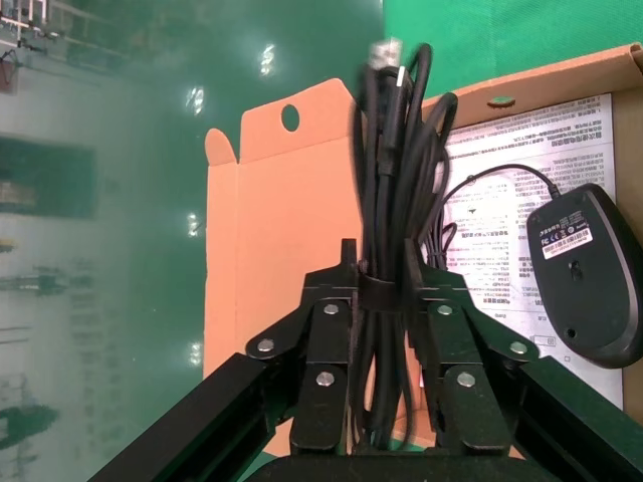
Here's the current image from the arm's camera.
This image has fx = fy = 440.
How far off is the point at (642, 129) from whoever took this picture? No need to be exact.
approximately 24 cm

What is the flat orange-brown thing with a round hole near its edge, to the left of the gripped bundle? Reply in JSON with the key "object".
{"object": "cardboard box flap"}

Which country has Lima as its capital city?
Peru

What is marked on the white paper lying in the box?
The paper is covered in lines of small dark printed text.

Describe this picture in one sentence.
A black robotic gripper holds a bundle of black cable above an open cardboard box containing a printed sheet and a dark device lying label side up.

